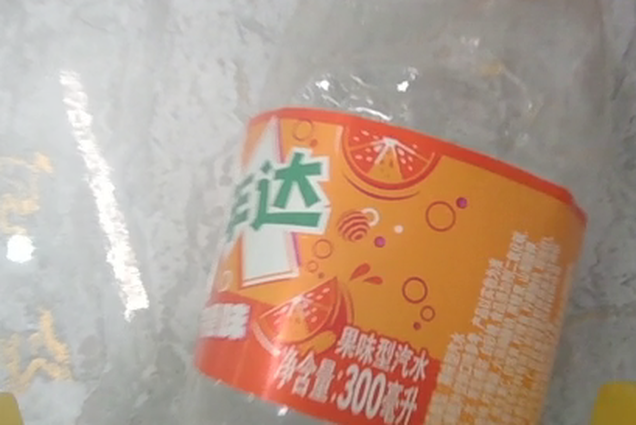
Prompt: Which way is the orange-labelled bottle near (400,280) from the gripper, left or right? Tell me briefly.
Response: Should be right.

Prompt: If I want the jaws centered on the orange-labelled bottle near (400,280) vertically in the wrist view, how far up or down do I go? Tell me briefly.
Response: Roughly 2.5 cm up.

